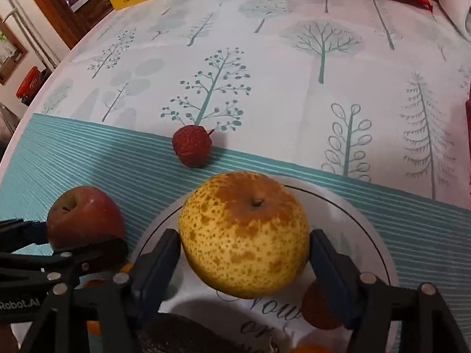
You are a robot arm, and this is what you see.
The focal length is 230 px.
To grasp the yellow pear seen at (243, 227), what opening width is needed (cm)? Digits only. 6.0
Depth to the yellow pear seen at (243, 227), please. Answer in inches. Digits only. 3.6
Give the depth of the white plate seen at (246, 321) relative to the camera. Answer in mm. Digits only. 124
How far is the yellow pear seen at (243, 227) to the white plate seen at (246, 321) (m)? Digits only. 0.080
